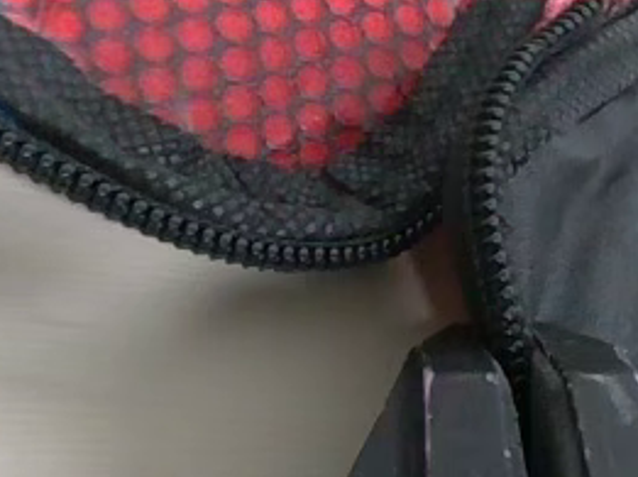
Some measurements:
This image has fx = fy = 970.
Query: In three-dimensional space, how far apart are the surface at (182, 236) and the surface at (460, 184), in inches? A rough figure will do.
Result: 1
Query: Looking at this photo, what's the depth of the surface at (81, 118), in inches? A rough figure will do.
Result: 4
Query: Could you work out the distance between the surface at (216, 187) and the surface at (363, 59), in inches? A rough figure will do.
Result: 1
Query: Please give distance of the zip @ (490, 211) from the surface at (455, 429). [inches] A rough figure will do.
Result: 1
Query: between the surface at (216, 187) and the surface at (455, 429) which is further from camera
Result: surface at (216, 187)
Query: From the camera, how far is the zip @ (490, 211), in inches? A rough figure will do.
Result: 3
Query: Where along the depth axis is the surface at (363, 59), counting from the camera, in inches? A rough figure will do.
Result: 4
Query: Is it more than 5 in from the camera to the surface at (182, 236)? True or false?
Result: false
